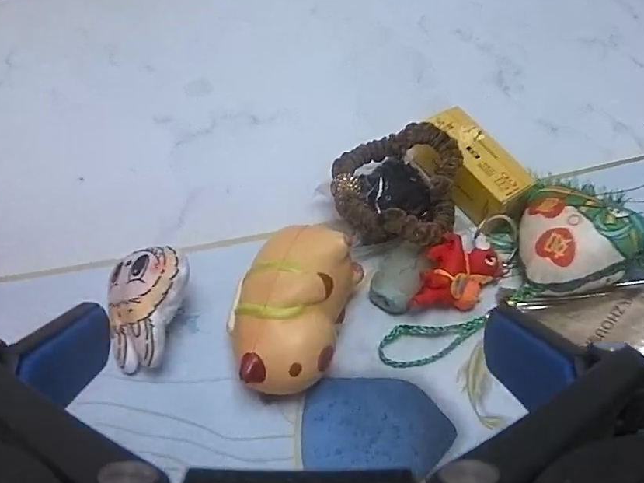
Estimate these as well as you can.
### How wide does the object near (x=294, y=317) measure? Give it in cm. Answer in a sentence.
To grasp the object near (x=294, y=317), the gripper must open about 4.6 cm.

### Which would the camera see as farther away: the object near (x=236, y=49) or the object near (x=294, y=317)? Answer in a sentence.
Between the object near (x=236, y=49) and the object near (x=294, y=317), the object deeper in the scene is the object near (x=236, y=49).

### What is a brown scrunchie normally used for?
tying up hair

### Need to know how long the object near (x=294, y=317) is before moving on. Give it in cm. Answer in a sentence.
The real-world length of the object near (x=294, y=317) comes to approximately 7.7 cm.

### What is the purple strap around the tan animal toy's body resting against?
The strap around the tan animal toy is yellow-green, not purple.

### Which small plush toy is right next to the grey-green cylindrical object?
the red plush toy

